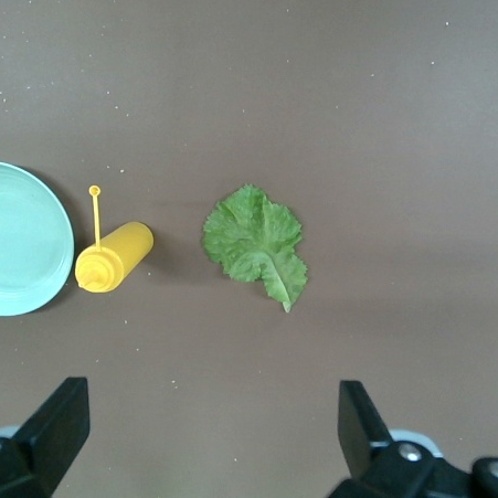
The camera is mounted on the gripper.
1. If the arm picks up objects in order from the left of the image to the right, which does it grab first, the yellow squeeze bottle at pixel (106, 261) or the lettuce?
The yellow squeeze bottle.
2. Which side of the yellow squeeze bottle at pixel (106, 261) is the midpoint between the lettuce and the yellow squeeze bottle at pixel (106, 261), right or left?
Right.
